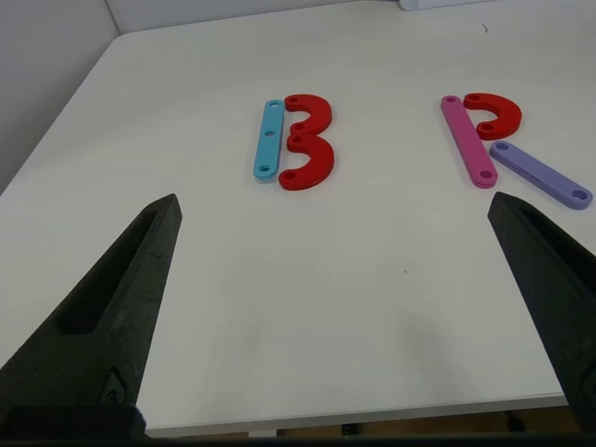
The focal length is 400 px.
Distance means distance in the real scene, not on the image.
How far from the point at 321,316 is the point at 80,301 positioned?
0.180m

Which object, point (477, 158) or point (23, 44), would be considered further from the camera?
point (23, 44)

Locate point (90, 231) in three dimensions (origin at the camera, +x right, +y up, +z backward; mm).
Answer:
(-171, -6, -332)

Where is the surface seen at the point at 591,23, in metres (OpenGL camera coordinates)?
(0.335, 0.228, -0.441)

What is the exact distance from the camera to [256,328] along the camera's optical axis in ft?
0.820

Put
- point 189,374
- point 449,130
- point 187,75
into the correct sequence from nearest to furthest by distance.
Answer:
1. point 189,374
2. point 449,130
3. point 187,75

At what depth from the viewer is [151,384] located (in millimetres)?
234

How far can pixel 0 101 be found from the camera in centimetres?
44.7

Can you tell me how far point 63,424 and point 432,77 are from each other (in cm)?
43.5

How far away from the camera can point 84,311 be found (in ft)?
0.275

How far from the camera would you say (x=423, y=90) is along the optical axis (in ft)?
1.307

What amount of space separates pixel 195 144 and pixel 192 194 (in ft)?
0.241

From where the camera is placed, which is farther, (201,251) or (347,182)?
(347,182)

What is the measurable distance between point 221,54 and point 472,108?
1.086 ft

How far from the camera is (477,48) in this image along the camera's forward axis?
0.439 m

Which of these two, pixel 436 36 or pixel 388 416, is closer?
pixel 388 416

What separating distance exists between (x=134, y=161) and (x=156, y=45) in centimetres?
28.4

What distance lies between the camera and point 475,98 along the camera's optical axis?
376mm

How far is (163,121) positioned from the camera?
1.426 feet

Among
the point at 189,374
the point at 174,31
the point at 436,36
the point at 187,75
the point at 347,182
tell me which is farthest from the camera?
the point at 174,31

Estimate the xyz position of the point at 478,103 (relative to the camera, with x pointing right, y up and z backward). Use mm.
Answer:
(168, 111, -366)

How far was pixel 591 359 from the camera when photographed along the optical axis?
0.257 ft

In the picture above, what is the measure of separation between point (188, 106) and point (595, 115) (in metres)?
0.398
